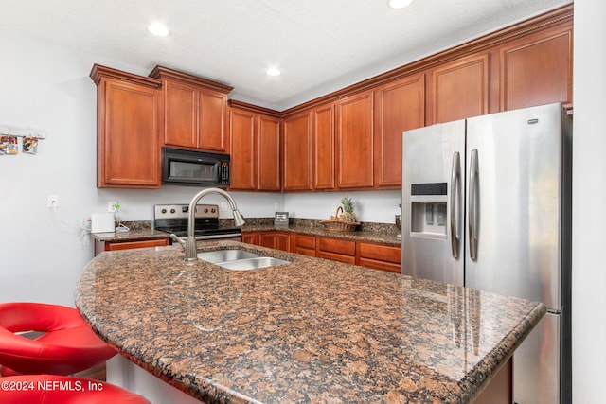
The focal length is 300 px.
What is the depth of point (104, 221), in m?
2.975
